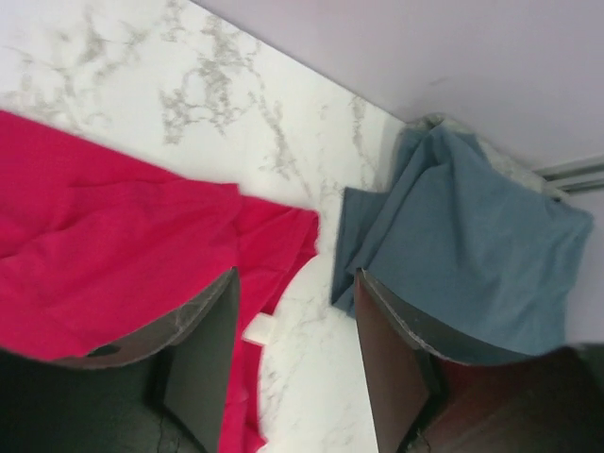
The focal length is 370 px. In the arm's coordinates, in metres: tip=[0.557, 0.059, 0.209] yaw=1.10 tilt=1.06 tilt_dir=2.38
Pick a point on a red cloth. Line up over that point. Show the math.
Red cloth: at (111, 240)
Spot straight below the gripper: (197, 276)
Offset right in the picture ≈ -0.068 m
Offset up in the picture ≈ 0.029 m
Picture right, in the arm's axes = (cos(yaw), sin(yaw)) = (cos(1.10), sin(1.10)) = (0.454, 0.891)
Picture up, in the arm's axes = (-sin(yaw), cos(yaw)) = (-0.891, 0.454)
Move = offset right × picture right + offset up × picture up = -0.068 × (0.454, 0.891) + 0.029 × (-0.891, 0.454) = (-0.057, -0.047) m
New position = tip + move = (0.557, 0.059) + (-0.057, -0.047) = (0.500, 0.012) m
Length of the move = √((-0.057)² + (-0.047)²) = 0.074 m
Lined up before the move (within 0.02 m)? 0.074 ≥ 0.02, so no
